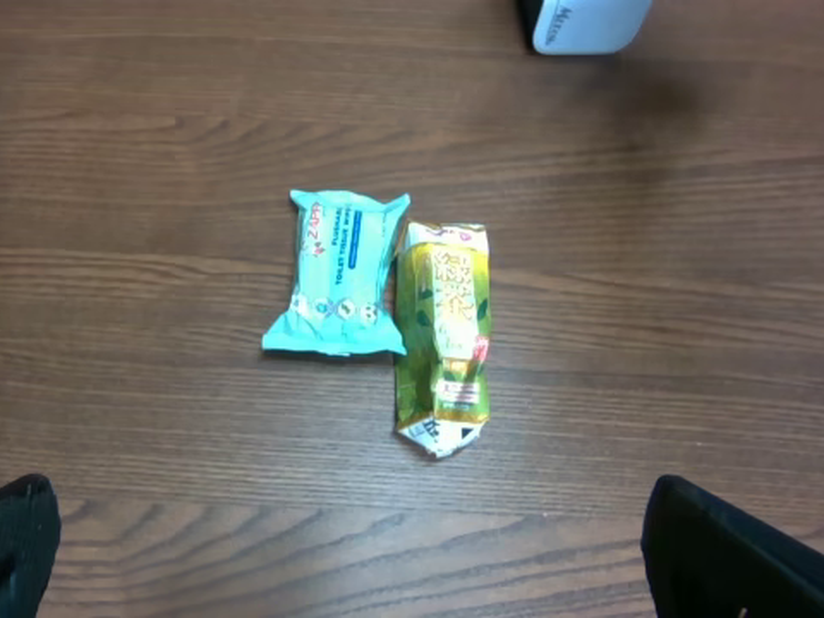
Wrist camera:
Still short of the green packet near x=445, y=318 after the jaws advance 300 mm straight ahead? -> no
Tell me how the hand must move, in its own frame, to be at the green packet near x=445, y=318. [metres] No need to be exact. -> The TCP reaches the green packet near x=445, y=318 after a tool-frame translation of 0.06 m right, 0.07 m down and 0.21 m forward.
